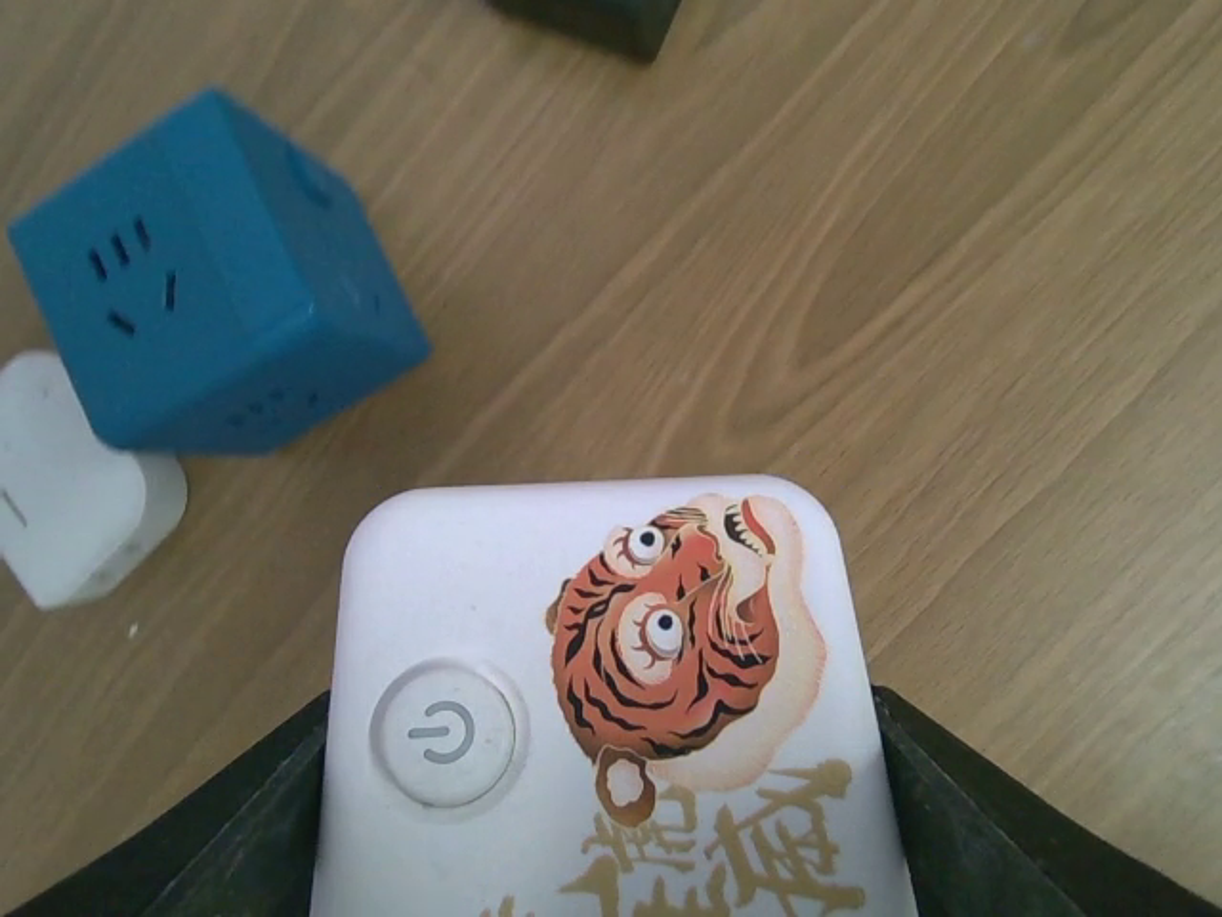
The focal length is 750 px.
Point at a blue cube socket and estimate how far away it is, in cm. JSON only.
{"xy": [218, 295], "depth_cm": 15.3}
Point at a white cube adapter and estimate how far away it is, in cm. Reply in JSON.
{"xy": [86, 507], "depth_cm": 20.9}
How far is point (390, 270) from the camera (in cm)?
20.6
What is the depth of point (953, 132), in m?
0.183
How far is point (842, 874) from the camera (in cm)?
7.3
